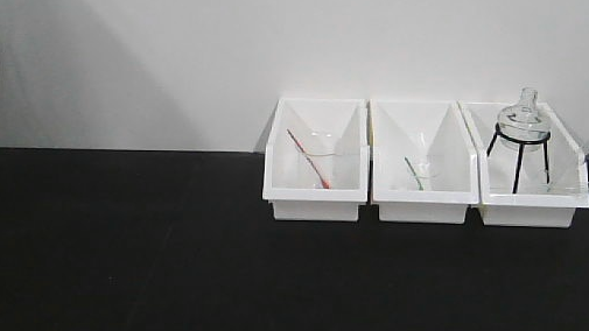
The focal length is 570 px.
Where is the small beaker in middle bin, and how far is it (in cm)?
(418, 173), 97.9 cm
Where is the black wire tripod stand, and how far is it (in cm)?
(545, 141), 94.5 cm
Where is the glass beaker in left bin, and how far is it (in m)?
(317, 149), 1.041 m
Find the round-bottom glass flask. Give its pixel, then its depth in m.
(523, 125), 0.901 m
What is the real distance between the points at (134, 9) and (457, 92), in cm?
57.4
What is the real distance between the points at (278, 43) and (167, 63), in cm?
20.0
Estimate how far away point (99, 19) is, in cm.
99.0
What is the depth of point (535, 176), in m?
0.998
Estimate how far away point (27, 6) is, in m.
0.982
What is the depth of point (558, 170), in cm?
92.0
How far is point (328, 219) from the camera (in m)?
0.877
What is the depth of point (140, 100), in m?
1.043
